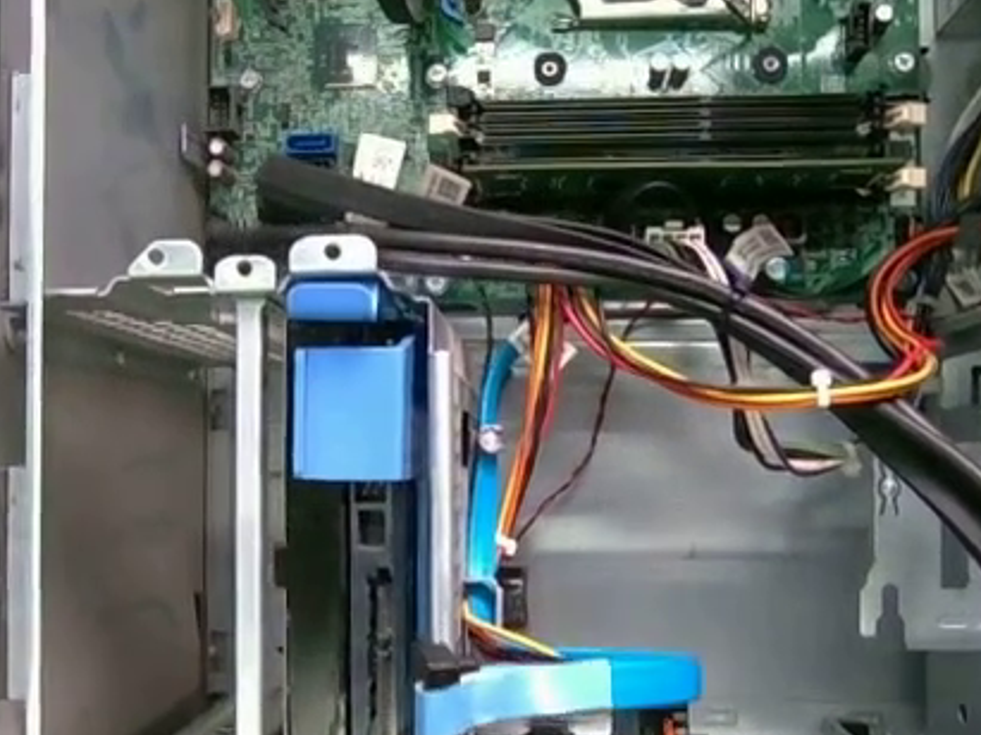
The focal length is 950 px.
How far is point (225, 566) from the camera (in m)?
0.345
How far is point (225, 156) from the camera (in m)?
0.323
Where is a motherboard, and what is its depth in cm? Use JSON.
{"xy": [638, 48], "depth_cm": 32.0}
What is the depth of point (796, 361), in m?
0.248
